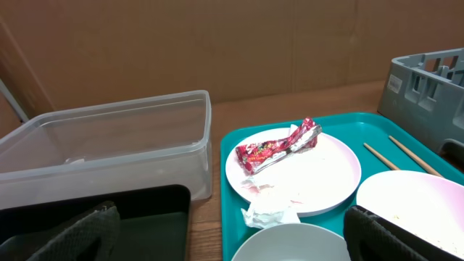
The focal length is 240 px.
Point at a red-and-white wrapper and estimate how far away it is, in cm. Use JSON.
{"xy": [259, 154], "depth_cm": 35.0}
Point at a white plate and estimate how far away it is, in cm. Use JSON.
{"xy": [329, 163], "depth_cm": 34.7}
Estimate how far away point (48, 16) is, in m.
0.52
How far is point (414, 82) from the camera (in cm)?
38.6
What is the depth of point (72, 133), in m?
0.43
